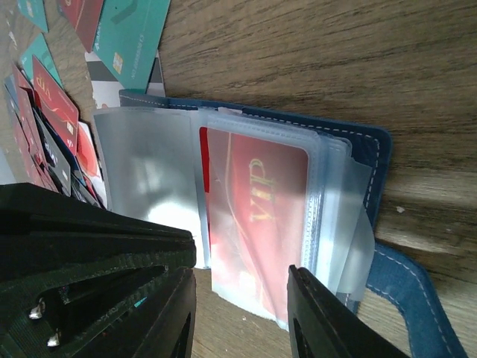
From the tips of the fingers, how far forward along the approach axis is the teal card @ x=131, y=24 (m)? -> 0.098
From the tips of the fingers, how far forward along the approach axis is the red card @ x=60, y=111 (m)? -> 0.189
What side-to-side motion aligns the claw with the teal card @ x=131, y=24 (m)? Positive means left. -> 0.058
how much do we translate the arm in the plane normal to the approach direction to target the red card @ x=60, y=111
(in m) Positive means left and up. -> 0.164, 0.016
